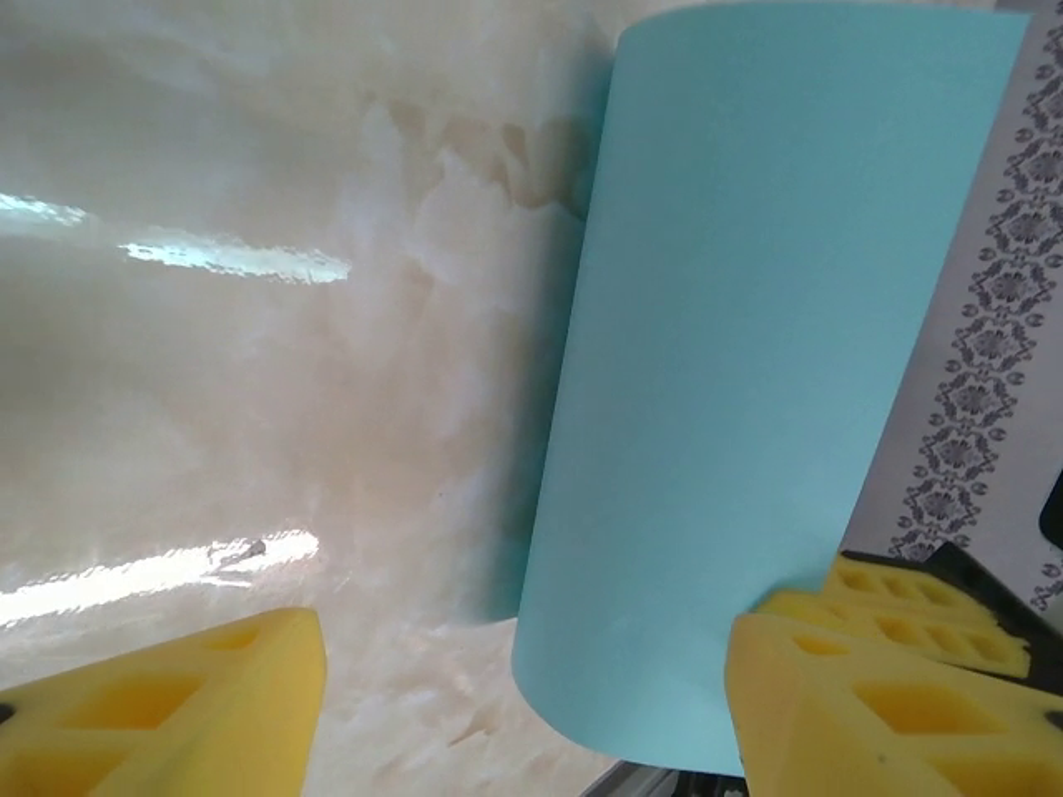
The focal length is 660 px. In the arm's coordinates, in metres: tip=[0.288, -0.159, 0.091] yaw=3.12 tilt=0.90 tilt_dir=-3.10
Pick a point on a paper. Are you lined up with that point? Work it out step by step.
Paper: pixel (791, 148)
Going straight down, the gripper lands at: (241, 475)
Gap right in the picture ≈ 0.086 m
Gap up in the picture ≈ 0.065 m
Picture right, in the arm's axes = (cos(yaw), sin(yaw)) = (cos(3.12), sin(3.12)) = (-1.000, 0.022)
Picture up, in the arm's axes = (-sin(yaw), cos(yaw)) = (-0.022, -1.000)
Move = gap right × picture right + gap up × picture up = 0.086 × (-1.000, 0.022) + 0.065 × (-0.022, -1.000) = (-0.087, -0.063) m
Goal = tip + move = (0.288, -0.159) + (-0.087, -0.063) = (0.201, -0.222) m
Distance to move = √((-0.087)² + (-0.063)²) = 0.107 m
Lined up (within 0.02 m)? 0.107 ≥ 0.02, so no
